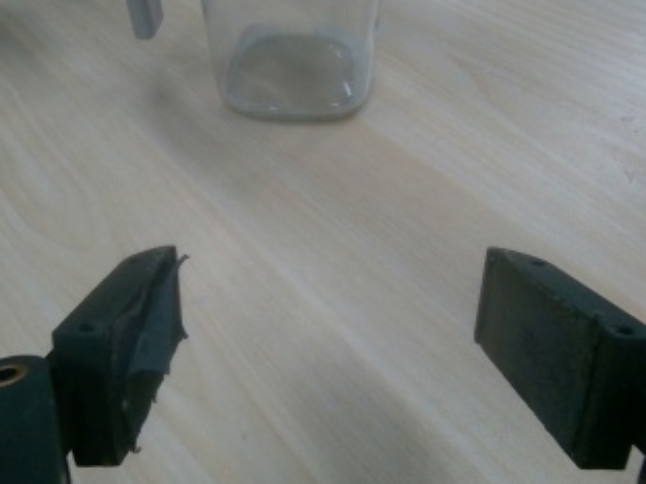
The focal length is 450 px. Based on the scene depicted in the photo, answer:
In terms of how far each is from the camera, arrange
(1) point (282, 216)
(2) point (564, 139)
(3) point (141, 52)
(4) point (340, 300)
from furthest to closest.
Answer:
(3) point (141, 52)
(2) point (564, 139)
(1) point (282, 216)
(4) point (340, 300)

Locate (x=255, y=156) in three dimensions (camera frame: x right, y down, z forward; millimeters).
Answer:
(-30, -38, 196)

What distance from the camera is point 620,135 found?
0.21 metres

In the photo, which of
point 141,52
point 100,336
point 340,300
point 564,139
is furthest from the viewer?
point 141,52

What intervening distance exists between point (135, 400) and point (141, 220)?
119mm

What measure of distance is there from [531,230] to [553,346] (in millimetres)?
107

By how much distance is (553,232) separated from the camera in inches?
6.95

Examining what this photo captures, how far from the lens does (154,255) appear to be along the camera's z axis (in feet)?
0.28

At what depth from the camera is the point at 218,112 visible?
0.21 m

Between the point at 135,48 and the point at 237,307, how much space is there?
0.17m

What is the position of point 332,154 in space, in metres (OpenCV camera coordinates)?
(0.004, -0.038, 0.197)

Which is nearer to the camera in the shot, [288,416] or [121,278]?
[121,278]

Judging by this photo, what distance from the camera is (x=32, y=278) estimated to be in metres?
0.16

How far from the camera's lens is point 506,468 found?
0.426ft

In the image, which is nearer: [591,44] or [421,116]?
[421,116]

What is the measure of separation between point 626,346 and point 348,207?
0.12 meters

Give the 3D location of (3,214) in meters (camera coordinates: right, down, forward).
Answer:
(-0.132, -0.012, 0.175)

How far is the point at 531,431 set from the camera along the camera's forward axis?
136 millimetres

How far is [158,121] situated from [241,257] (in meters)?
0.09

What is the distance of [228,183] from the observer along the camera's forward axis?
18.7cm

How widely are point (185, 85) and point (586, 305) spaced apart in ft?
0.67

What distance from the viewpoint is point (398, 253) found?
16.9 cm

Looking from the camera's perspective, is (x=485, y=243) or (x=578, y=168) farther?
(x=578, y=168)
